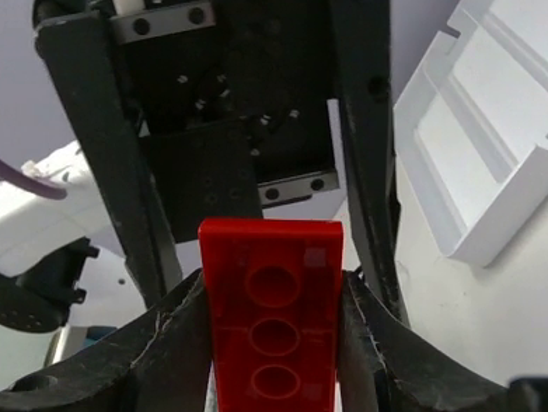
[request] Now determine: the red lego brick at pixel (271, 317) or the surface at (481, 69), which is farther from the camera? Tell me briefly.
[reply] The more distant is the surface at (481, 69).
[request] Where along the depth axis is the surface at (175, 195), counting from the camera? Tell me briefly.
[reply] The surface at (175, 195) sits about 8.7 inches away.
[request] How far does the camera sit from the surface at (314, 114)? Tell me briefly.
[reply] The depth is 8.5 inches.
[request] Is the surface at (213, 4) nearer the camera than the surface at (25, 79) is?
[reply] Yes
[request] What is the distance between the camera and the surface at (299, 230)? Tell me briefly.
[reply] 4.7 inches from the camera.
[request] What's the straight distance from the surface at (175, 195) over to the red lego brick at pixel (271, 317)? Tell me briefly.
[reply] Looks like 4.0 inches.
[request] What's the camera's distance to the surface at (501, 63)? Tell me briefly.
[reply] The depth is 22.2 inches.
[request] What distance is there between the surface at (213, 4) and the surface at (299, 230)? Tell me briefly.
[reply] ~4.0 inches
